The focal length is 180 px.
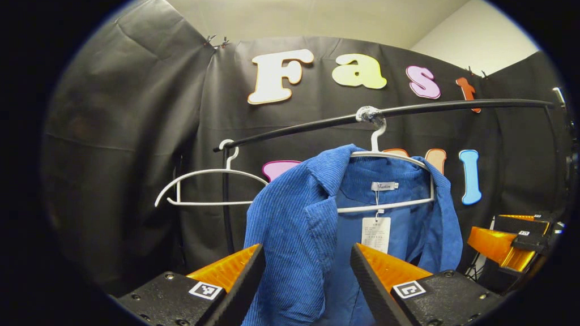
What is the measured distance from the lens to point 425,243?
24.0 cm

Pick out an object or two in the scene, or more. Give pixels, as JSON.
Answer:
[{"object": "blue jacket", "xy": [308, 228]}]

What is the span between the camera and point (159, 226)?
471 millimetres

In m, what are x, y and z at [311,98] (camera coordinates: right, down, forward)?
(0.076, -0.273, 0.635)

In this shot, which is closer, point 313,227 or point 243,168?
point 313,227

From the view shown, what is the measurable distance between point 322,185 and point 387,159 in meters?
0.149

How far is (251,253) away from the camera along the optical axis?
12.7 cm

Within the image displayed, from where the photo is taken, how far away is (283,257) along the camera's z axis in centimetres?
22.5

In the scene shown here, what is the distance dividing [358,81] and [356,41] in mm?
324

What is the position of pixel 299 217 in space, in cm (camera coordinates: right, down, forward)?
(1.1, 8.1, 22.6)

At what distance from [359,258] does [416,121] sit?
696mm

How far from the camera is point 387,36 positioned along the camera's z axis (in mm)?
1160

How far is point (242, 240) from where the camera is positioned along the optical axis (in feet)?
1.954

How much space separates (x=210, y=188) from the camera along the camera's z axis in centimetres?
61.5

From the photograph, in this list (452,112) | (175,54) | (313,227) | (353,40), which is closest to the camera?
(313,227)

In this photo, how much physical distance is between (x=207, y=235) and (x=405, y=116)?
0.934 m

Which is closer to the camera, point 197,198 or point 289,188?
point 289,188

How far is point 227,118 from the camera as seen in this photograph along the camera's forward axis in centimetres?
66.5
